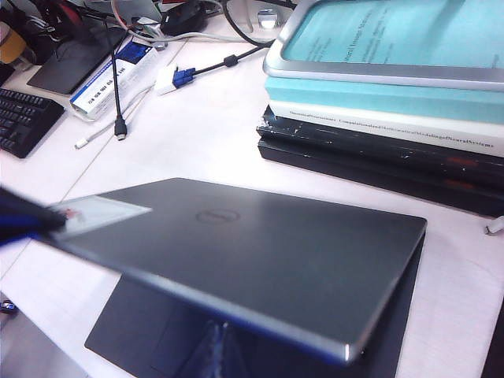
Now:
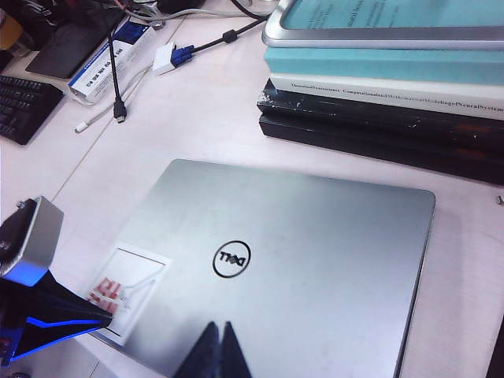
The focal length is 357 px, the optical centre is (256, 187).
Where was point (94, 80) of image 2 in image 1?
[95, 98]
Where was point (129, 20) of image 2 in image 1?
[132, 40]
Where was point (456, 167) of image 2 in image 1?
[445, 197]
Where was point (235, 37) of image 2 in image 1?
[235, 62]
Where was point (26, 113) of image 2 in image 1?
[26, 127]
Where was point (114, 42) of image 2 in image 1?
[117, 60]
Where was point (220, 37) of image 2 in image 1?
[221, 61]
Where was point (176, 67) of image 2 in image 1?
[177, 88]
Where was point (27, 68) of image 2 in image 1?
[28, 82]
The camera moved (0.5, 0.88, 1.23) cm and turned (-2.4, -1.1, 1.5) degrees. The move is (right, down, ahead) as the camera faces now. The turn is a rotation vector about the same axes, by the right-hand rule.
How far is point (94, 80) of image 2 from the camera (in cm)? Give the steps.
In image 1: (95, 98)
Lens distortion: small
With the camera's turn undone = (95, 98) rotated by (2.4, 1.1, -1.5) degrees = (99, 87)
Shift in y = 87 - 80 = 7 px, too small to triangulate
Depth ≈ 68.4 cm
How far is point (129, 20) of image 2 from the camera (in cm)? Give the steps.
In image 1: (132, 40)
Lens distortion: small
With the camera's turn undone = (132, 40) rotated by (2.4, 1.1, -1.5) degrees = (133, 27)
Shift in y = 27 - 20 = 7 px, too small to triangulate
Depth ≈ 75.5 cm
